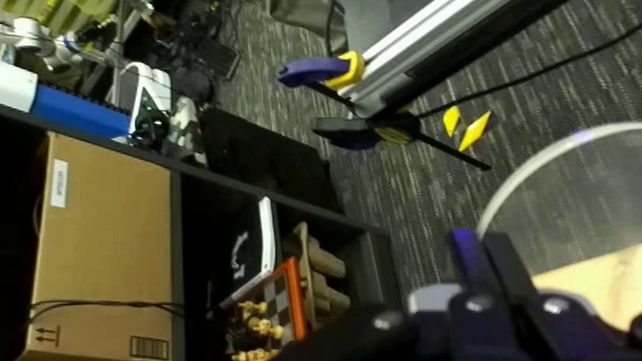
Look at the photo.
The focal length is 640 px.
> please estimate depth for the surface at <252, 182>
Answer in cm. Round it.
200 centimeters
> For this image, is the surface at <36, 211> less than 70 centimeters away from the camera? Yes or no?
no
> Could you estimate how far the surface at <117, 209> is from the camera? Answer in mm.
1430 millimeters
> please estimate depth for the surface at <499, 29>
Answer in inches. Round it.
20 inches
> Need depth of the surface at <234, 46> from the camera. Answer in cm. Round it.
309 centimeters
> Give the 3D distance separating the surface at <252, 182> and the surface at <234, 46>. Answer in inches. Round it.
50 inches
